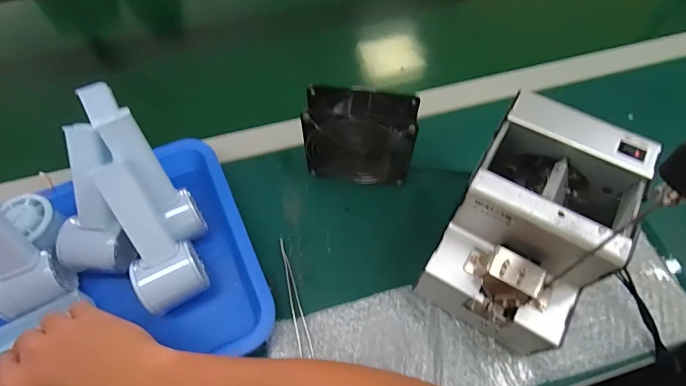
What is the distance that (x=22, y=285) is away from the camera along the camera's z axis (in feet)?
1.215

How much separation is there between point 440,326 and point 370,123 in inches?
8.60

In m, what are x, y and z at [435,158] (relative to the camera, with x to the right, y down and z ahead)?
(0.116, -0.044, 0.495)

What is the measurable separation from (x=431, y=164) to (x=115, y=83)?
773 mm

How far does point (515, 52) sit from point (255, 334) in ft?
2.698

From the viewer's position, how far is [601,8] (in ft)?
2.551

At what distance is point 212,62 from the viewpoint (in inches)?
40.18

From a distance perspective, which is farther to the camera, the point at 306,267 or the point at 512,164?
the point at 306,267

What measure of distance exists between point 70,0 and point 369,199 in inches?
29.10

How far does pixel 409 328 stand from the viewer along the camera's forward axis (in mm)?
394

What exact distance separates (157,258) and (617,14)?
0.911 metres

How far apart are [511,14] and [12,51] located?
3.256 feet

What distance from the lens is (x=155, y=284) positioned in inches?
14.69

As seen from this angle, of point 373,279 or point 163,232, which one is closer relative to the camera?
point 163,232

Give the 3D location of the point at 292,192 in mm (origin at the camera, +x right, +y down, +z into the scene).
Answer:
(-61, -1, 472)

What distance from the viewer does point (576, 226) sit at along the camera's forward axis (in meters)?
0.295

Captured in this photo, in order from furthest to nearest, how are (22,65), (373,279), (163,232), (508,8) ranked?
(508,8) → (22,65) → (373,279) → (163,232)

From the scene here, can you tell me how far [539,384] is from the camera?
0.375 m

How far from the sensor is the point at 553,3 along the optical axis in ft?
2.672

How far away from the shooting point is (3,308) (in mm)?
369

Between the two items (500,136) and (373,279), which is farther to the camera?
(373,279)

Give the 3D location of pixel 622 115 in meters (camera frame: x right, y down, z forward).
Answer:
(0.369, -0.102, 0.519)

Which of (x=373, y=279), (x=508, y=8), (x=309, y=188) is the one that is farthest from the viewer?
(x=508, y=8)
